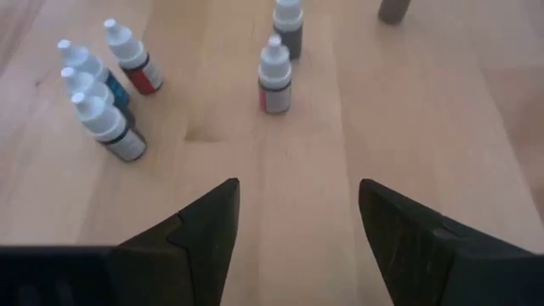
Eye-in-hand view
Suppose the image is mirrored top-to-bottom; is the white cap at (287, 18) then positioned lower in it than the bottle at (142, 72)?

Yes.

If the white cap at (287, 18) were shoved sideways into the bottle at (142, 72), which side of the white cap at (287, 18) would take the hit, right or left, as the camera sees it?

Left.

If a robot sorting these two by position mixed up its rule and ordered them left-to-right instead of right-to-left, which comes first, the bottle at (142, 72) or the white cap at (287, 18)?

The bottle.

